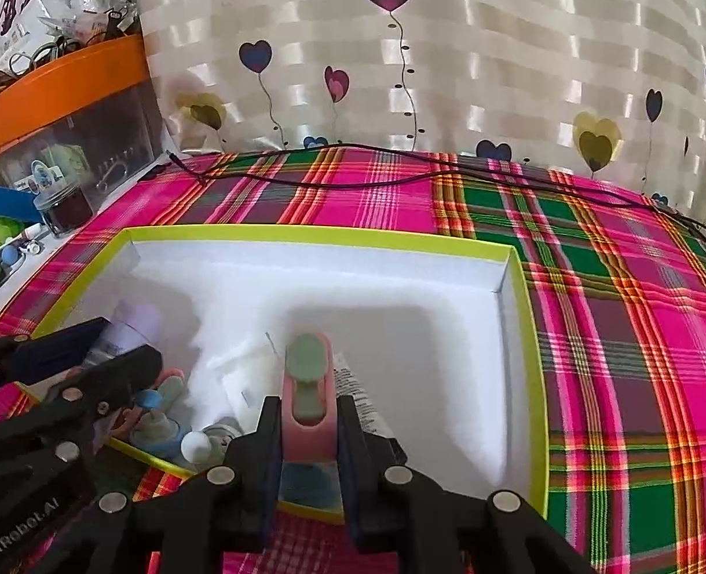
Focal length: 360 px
Camera distance of point x=458, y=91?
Answer:
~36 cm
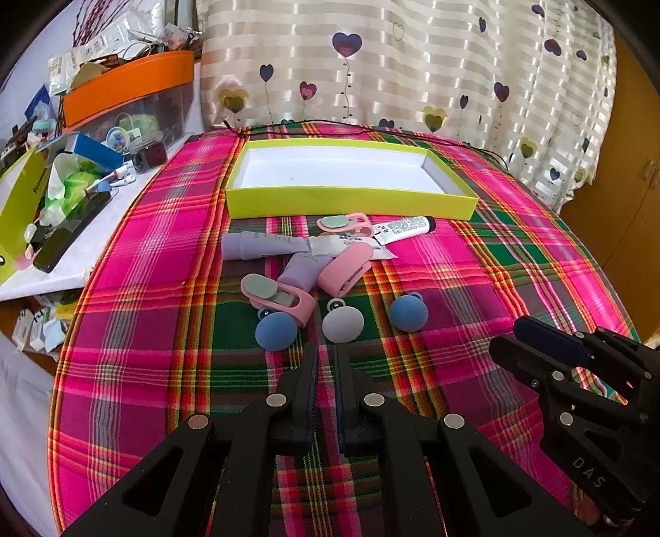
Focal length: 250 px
Camera distance of point x=414, y=82?
Answer:
~46 cm
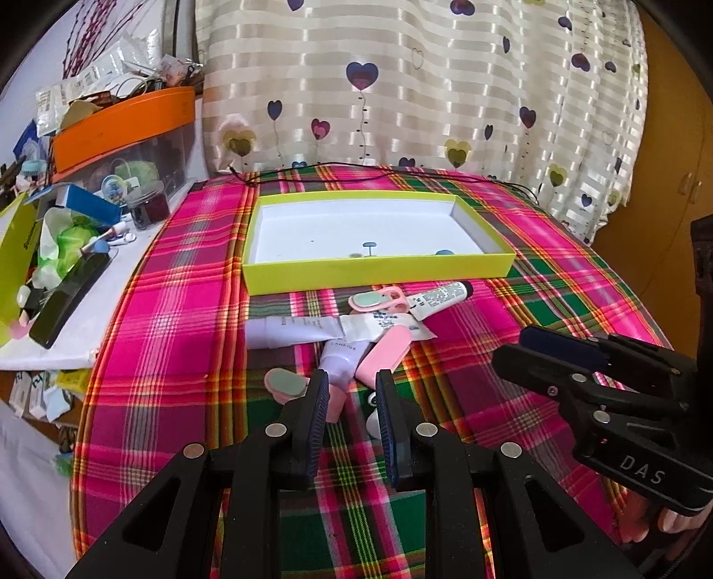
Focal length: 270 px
Camera distance of point x=152, y=346?
Answer:
~19 cm
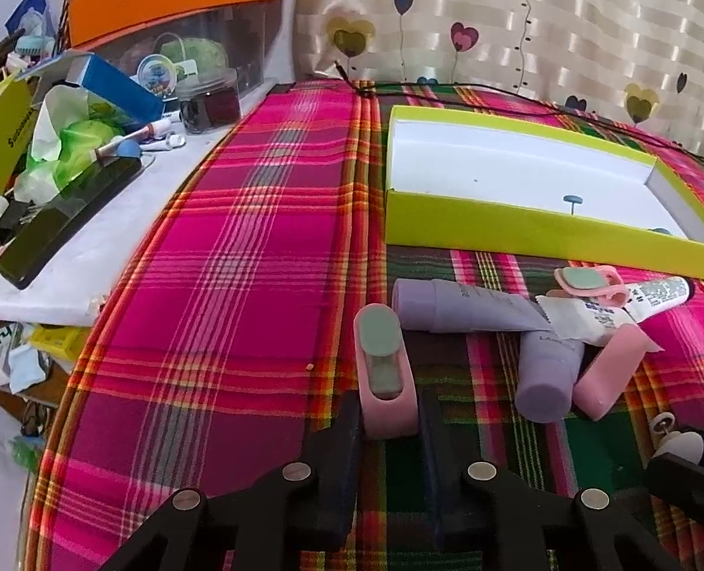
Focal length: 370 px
Camera distance of point x=665, y=100?
Answer:
~41 cm
